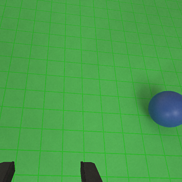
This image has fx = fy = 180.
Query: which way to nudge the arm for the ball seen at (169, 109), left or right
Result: In the photo, the ball seen at (169, 109) is found to the right of the gripper.
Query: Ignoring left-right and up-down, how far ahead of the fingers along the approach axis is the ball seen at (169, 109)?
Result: Depth-wise, along the approach, the ball seen at (169, 109) lies in front of the fingers by 0.078 m.
